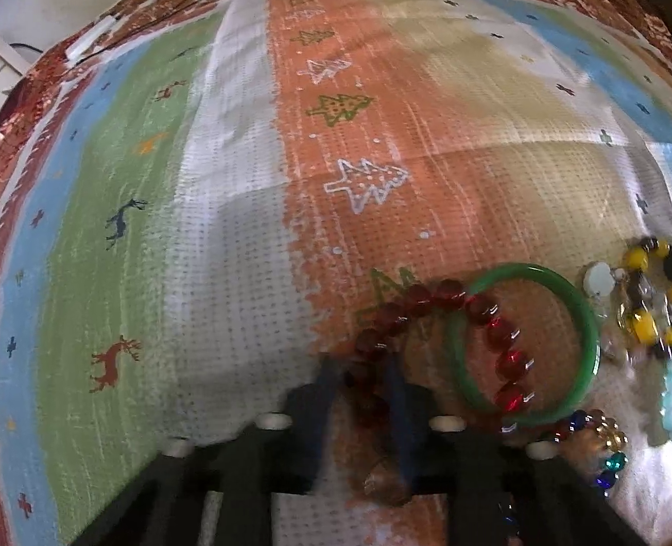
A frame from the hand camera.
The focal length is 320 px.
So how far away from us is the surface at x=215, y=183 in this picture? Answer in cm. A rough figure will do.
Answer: 16 centimeters
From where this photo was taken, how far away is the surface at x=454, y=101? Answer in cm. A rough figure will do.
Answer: 18 centimeters
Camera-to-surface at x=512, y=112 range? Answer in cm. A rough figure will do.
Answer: 17 centimeters
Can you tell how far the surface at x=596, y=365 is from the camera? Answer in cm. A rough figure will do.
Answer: 10 centimeters
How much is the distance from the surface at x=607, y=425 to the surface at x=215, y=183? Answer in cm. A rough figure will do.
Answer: 23 centimeters
